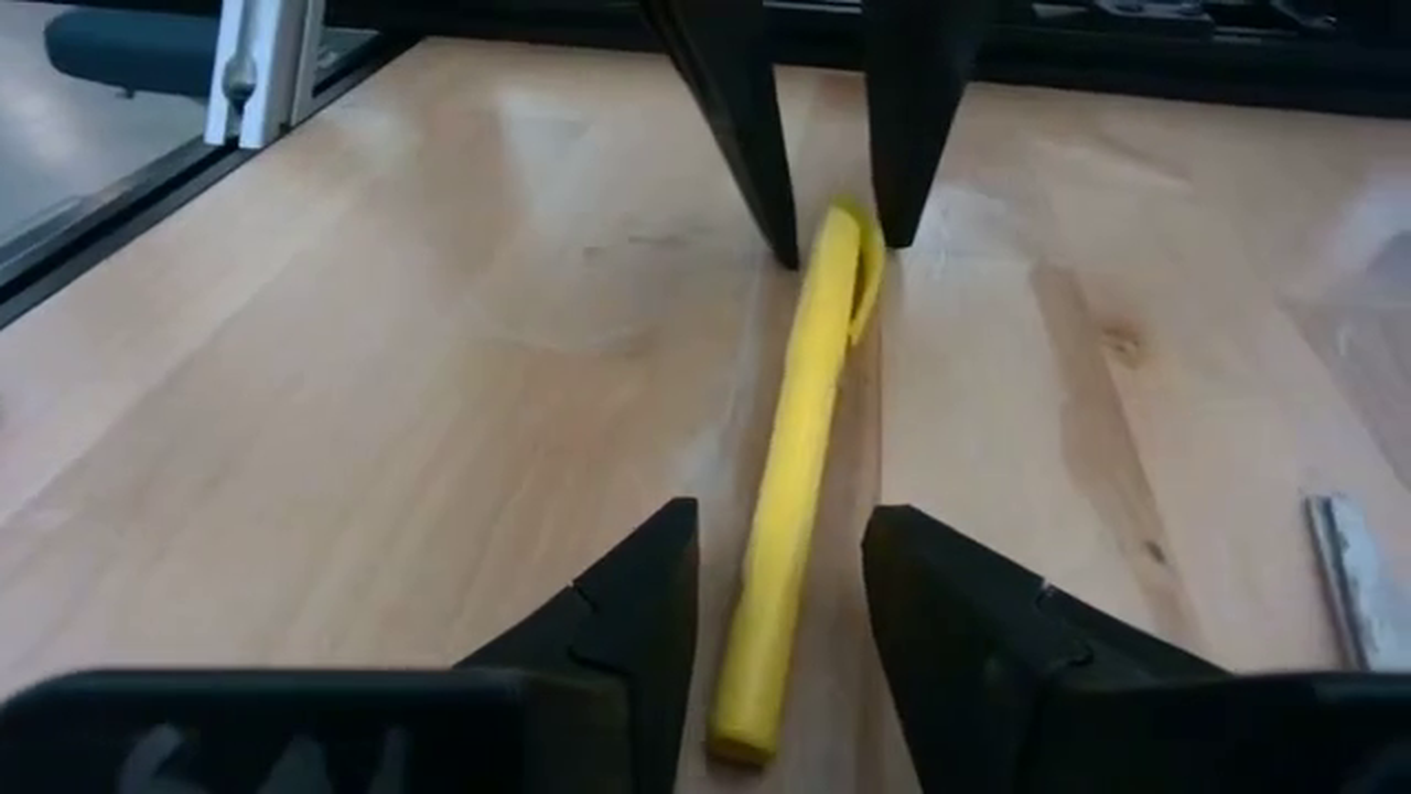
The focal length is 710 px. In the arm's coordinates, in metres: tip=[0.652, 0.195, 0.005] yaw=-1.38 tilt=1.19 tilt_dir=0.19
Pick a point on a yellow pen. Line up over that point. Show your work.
Yellow pen: at (799, 466)
Where the gripper would land: (779, 519)
Error right in the image: about 0.002 m
Error up in the image: about -0.001 m
Image right, in the arm's axes = (cos(yaw), sin(yaw)) = (cos(-1.38), sin(-1.38)) = (0.190, -0.982)
Image up, in the arm's axes = (-sin(yaw), cos(yaw)) = (0.982, 0.190)
Move = error right * image right + error up * image up = 0.002 * (0.190, -0.982) + (-0.001) * (0.982, 0.190) = (-0.001, -0.002) m
Target = tip + move = (0.652, 0.195) + (-0.001, -0.002) = (0.651, 0.193) m
Length of the move = sqrt((-0.001)^2 + (-0.002)^2) = 0.002 m
Already lined up (within 0.02 m)? 0.002 < 0.02, so yes
